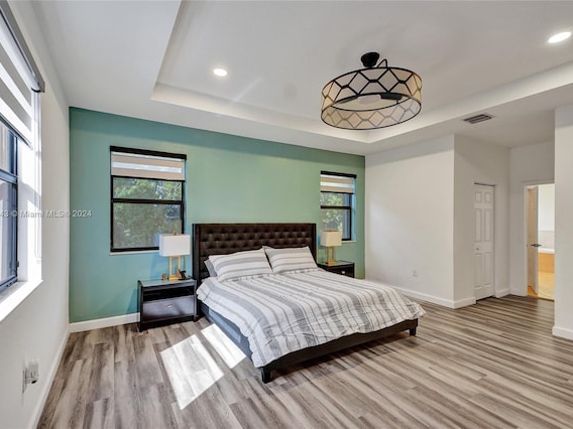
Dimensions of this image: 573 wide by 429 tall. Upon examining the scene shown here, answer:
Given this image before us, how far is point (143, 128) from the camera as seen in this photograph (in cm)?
389

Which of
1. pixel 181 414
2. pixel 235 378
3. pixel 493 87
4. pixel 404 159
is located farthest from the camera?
pixel 404 159

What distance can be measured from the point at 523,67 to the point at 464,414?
3.13 metres

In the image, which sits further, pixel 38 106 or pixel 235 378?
pixel 235 378

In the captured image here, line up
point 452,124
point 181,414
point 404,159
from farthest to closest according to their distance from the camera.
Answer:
point 404,159 → point 452,124 → point 181,414

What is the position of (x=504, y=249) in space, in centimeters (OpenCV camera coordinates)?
(395, 63, 549)

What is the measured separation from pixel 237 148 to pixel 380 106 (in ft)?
7.64

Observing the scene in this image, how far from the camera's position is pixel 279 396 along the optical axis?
7.50ft

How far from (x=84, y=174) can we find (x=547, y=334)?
570cm

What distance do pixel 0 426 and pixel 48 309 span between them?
1195 mm

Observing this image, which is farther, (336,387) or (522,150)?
(522,150)

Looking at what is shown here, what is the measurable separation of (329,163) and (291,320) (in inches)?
138

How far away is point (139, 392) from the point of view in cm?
230

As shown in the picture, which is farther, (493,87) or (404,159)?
(404,159)

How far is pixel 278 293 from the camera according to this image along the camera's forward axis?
317 cm

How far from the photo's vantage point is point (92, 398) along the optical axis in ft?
7.29

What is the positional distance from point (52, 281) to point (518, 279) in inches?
266

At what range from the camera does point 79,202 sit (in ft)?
11.5

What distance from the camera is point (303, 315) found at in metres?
2.71

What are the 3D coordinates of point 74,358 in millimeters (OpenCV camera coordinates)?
(-1983, 1343, 2819)

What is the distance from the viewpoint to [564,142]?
11.2 ft

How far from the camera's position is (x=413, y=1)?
6.80 ft

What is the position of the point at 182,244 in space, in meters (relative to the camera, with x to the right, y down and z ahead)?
(-1.28, 0.36, 3.70)
